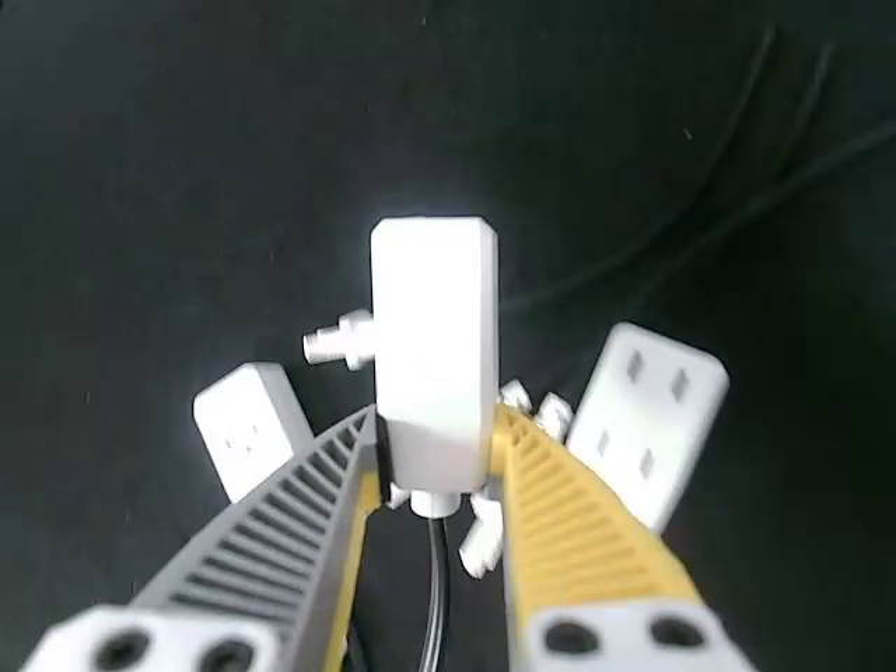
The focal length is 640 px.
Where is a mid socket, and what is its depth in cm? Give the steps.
Location: (434, 343)
Opposite edges: (434, 217), (434, 492)
Span in the image = 492 - 217 = 275 px
True span ≈ 5.3 cm
Depth = focal length * true span / span in the image = 640 * 5.3 / 275 = 12.3 cm
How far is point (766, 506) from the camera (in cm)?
17.2
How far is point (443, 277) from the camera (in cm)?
12.0
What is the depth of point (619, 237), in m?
0.200
